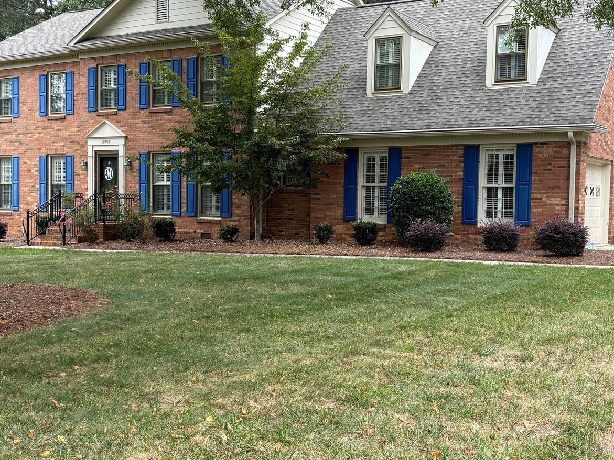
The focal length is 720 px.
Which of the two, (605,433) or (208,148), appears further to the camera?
(208,148)

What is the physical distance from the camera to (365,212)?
17.5 metres

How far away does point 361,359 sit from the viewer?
224 inches

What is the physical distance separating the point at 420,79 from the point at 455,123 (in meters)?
2.35

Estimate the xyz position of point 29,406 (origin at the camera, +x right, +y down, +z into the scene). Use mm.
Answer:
(-1734, 1108, 4519)

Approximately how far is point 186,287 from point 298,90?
8.12m

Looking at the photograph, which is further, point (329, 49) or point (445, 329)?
point (329, 49)

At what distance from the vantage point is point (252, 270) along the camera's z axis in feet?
37.9

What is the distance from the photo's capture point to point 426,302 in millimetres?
8434

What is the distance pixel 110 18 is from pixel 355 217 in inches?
370

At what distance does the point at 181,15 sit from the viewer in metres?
19.6

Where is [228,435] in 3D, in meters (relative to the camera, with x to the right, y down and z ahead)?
(-0.43, 1.14, 3.97)

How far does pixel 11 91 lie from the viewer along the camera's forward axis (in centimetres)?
2298

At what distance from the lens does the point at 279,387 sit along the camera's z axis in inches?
193

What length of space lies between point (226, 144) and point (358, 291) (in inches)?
317

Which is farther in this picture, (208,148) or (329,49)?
(329,49)

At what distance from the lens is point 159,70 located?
741 inches

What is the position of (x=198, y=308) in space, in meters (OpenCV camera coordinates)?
(-1.21, 0.88, 8.08)

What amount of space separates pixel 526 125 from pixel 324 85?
457cm

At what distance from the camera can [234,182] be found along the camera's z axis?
667 inches

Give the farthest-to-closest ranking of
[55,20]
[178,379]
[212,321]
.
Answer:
[55,20] → [212,321] → [178,379]

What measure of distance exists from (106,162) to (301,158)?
7.53 metres

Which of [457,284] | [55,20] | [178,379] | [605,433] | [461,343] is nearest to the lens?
[605,433]
